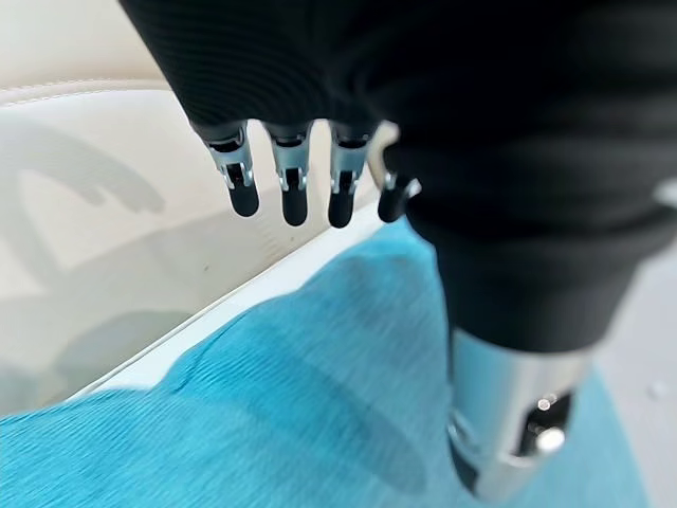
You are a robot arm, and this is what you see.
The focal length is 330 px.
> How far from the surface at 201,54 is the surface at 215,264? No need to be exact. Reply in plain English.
About 213 mm.
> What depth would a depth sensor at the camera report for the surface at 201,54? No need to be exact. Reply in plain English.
It's 71 mm away.
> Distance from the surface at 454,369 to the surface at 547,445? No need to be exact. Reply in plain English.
The distance is about 26 mm.
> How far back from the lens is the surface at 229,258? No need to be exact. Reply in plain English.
Close to 274 mm.
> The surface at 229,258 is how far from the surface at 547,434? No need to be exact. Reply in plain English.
Roughly 249 mm.
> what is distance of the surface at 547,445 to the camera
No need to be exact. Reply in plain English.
Roughly 77 mm.
